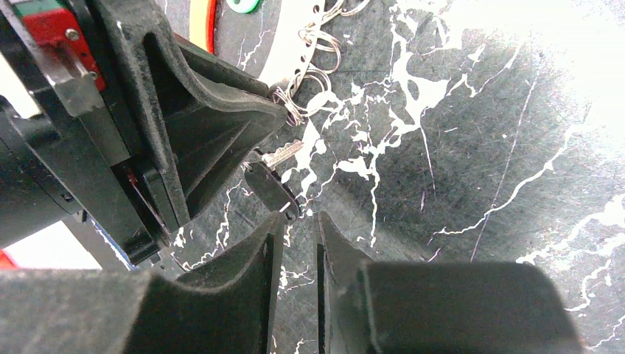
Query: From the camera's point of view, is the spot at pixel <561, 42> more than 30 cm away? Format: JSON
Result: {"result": false}
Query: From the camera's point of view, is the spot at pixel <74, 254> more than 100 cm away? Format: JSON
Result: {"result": false}
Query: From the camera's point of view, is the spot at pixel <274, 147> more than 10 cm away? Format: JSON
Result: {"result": true}
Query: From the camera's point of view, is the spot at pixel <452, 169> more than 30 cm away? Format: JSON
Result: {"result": false}
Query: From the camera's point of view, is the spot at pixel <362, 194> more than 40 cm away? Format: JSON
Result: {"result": false}
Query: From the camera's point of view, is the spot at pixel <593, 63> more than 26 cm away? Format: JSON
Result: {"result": false}
